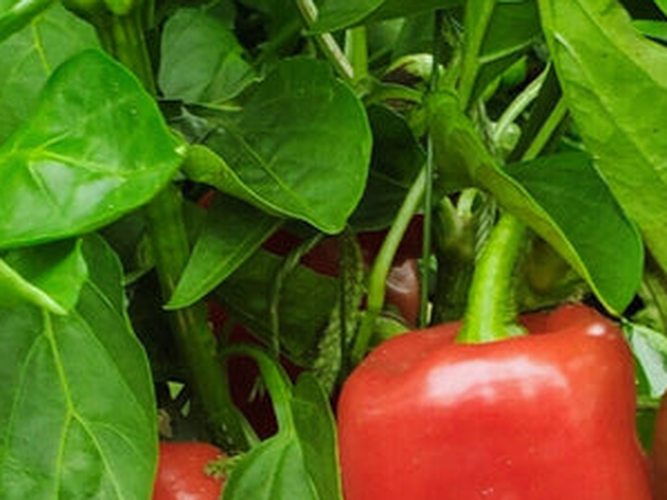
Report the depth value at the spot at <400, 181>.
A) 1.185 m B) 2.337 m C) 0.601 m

C

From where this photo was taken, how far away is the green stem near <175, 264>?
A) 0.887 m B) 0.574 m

B

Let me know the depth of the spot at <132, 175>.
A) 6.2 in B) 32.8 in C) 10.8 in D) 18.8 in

D

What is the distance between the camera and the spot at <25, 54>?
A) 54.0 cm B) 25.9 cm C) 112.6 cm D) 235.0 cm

A

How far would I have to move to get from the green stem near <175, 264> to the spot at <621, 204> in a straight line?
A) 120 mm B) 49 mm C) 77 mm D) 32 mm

A

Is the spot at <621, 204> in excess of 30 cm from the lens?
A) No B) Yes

B

